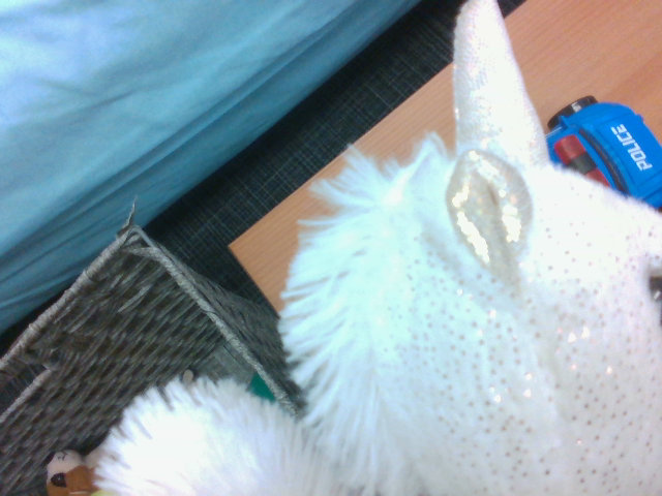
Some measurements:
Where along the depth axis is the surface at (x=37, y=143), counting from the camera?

14.0 in.

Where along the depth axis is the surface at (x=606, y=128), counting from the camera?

11.8 in.

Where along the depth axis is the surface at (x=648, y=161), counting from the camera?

11.5 in.

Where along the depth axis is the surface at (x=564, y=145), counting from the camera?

11.5 in.

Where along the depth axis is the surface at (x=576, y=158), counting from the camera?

11.5 in.

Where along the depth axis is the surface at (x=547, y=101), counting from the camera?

13.5 in.

